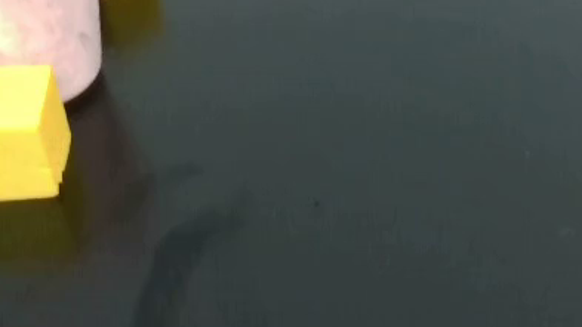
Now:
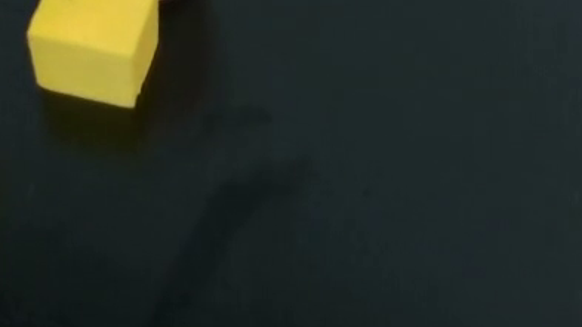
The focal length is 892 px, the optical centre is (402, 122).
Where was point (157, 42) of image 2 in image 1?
[70, 135]
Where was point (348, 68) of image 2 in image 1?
[270, 109]
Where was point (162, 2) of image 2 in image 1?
[65, 101]
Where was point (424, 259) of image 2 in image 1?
[398, 242]
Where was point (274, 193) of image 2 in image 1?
[225, 227]
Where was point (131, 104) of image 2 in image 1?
[53, 192]
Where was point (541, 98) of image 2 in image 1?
[467, 86]
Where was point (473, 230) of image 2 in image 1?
[439, 205]
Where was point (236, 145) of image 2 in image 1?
[174, 198]
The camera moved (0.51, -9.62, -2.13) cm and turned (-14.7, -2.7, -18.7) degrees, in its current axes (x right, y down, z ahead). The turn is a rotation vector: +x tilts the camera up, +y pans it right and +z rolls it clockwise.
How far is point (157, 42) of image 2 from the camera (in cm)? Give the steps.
Same point in image 1: (70, 135)
Lens distortion: small
Without the rotation = (70, 135) rotated by (14.7, 2.7, 18.7) degrees = (154, -198)
Disparity in y = -198 − 42 = -240 px
Pixels from centre = -198 − 122 = -320 px
Depth = (focal length × move down − pixels from centre × move ahead) / disparity = (892 × (-9.62) − (-320) × (-2.13)) / (-240) = (-8581.04 − 681.6) / (-240) = -9262.64 / (-240) = 38.6 cm
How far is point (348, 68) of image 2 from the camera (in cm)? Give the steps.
Same point in image 1: (270, 109)
Lens distortion: small
Without the rotation = (270, 109) rotated by (14.7, 2.7, 18.7) degrees = (357, -158)
Disparity in y = -158 − 68 = -226 px
Pixels from centre = -158 − 122 = -280 px
Depth = (focal length × move down − pixels from centre × move ahead) / disparity = (892 × (-9.62) − (-280) × (-2.13)) / (-226) = (-8581.04 − 596.4) / (-226) = -9177.44 / (-226) = 40.6 cm
